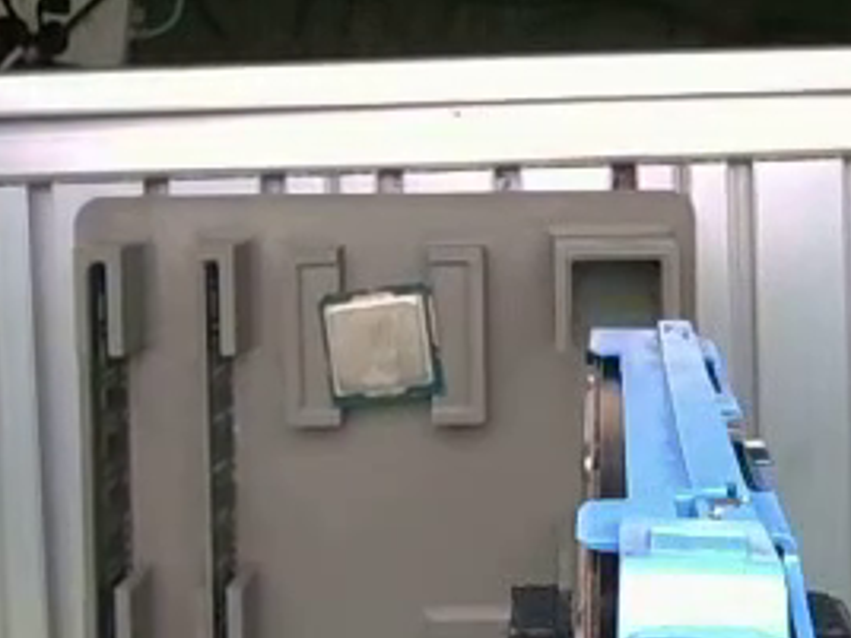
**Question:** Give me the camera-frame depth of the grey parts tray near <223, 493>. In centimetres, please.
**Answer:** 41.2cm.

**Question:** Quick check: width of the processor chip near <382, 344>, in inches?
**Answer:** 1.4in.

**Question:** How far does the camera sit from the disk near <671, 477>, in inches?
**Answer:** 6.7in.

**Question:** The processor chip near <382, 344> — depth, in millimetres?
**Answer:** 411mm.

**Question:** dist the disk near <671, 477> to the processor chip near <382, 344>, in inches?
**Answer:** 10.1in.

